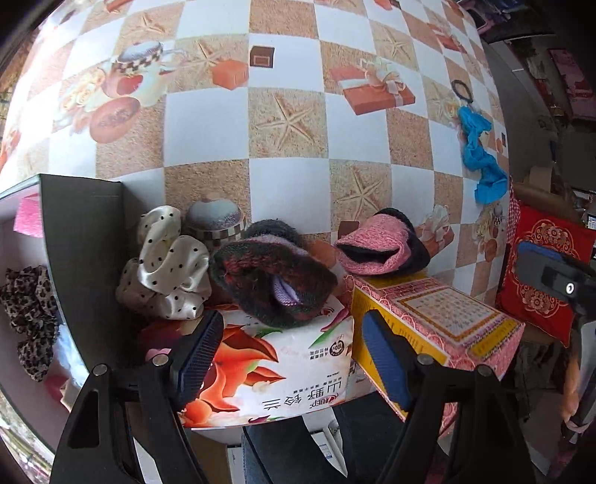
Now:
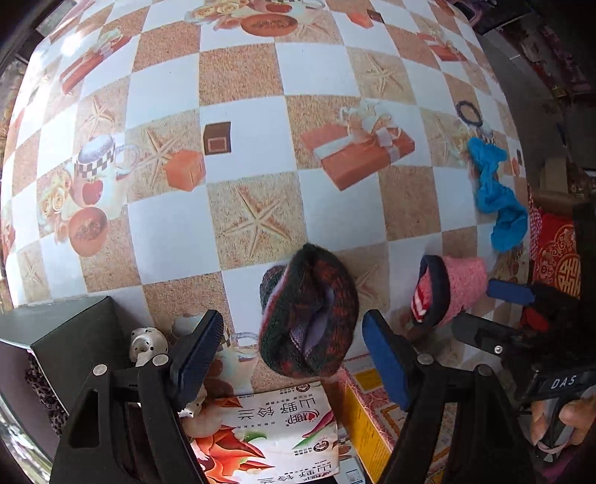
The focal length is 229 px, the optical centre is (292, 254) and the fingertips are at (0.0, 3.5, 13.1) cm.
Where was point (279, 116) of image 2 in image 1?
[313, 53]
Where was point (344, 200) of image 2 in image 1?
[358, 123]
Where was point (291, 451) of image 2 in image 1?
[307, 351]
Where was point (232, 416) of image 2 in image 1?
[239, 318]
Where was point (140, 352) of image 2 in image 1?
[150, 229]
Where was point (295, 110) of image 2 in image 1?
[326, 51]
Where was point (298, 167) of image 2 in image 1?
[325, 90]
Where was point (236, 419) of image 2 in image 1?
[244, 320]
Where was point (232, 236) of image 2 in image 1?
[265, 130]
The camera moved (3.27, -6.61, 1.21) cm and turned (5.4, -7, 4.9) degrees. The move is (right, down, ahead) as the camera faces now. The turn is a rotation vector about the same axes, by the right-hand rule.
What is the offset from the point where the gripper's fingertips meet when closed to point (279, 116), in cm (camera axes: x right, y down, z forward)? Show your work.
Match in image 1: (313, 53)
Lens distortion: too large to triangulate
Depth by eye ≈ 14.6 cm
Right of the camera ≈ -0.9 cm
Down from the camera ≈ -10.1 cm
From the fingertips = (right, down, depth) − fingertips = (-0.9, -10.1, 14.6) − (0.0, 3.5, 13.1) = (-0.9, -13.6, 1.5) cm
If I closed now, would that point be between the fingertips? no
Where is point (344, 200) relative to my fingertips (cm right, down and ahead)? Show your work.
Match in image 1: (358, 123)
Lens distortion: too large to triangulate
Depth by eye ≈ 16.4 cm
Right of the camera ≈ 3.8 cm
Down from the camera ≈ -4.0 cm
From the fingertips = (right, down, depth) − fingertips = (3.8, -4.0, 16.4) − (0.0, 3.5, 13.1) = (3.8, -7.5, 3.3) cm
If I closed now, would that point be between the fingertips? no
